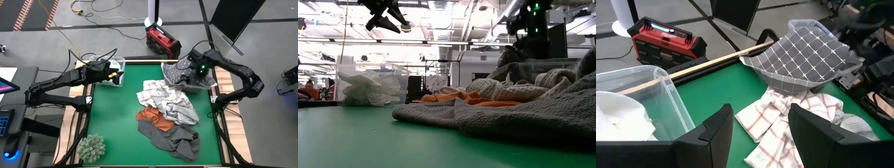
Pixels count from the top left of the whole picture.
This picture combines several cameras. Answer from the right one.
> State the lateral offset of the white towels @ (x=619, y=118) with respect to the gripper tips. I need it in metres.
It comes to 0.21 m to the left.
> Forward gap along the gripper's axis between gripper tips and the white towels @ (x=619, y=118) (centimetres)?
About 10 cm, forward only.
